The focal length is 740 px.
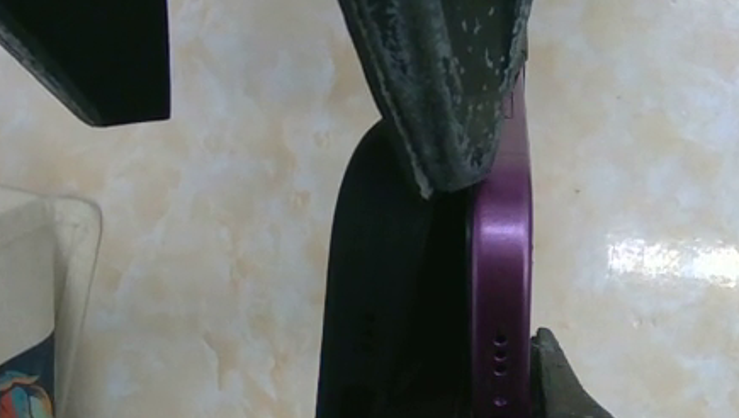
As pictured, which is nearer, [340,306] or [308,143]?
[340,306]

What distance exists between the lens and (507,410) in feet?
0.307

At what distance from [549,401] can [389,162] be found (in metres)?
0.040

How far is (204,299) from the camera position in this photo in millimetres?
364

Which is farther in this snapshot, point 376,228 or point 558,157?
point 558,157

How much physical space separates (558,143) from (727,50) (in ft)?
0.272

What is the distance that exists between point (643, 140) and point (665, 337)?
8.8 cm

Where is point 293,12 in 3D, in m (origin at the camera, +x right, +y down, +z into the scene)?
(-0.033, -0.088, 0.348)

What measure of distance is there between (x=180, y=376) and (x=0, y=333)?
0.079 meters

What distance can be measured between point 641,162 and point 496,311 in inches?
9.58

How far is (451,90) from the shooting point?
74mm

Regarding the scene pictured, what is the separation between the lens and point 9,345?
32.6cm

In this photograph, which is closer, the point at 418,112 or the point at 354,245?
the point at 418,112

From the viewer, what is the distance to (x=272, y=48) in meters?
0.352

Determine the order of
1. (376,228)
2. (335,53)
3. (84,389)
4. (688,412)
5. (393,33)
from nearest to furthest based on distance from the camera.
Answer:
(393,33), (376,228), (688,412), (335,53), (84,389)

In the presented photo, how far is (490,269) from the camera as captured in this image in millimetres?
89

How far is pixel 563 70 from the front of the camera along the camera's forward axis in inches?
12.47

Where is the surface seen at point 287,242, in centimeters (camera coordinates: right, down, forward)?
(-3.6, 1.6, 35.2)

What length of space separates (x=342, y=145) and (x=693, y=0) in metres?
0.167

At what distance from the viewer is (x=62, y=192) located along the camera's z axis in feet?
1.253

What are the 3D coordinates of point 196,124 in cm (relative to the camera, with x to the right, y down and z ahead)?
(-7.8, -3.8, 36.2)

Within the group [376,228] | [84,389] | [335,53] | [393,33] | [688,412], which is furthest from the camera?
[84,389]

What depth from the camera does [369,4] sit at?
63 millimetres
